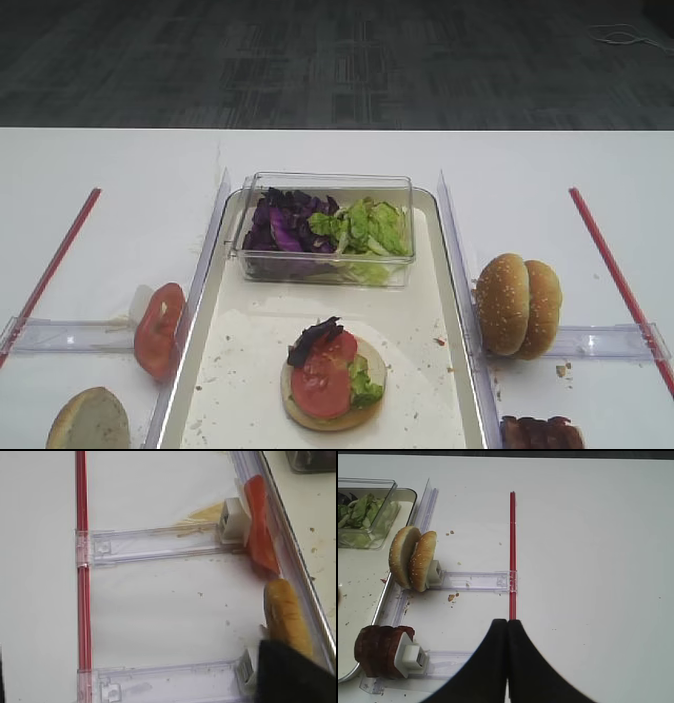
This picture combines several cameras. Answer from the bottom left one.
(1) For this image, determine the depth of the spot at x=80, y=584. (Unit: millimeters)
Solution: 381 millimeters
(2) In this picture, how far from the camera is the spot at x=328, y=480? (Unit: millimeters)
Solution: 452 millimeters
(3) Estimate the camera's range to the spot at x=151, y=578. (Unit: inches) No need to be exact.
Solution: 15 inches
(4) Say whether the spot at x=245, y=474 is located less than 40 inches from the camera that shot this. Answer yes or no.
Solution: yes
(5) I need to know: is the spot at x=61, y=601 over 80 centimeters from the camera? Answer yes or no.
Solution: no
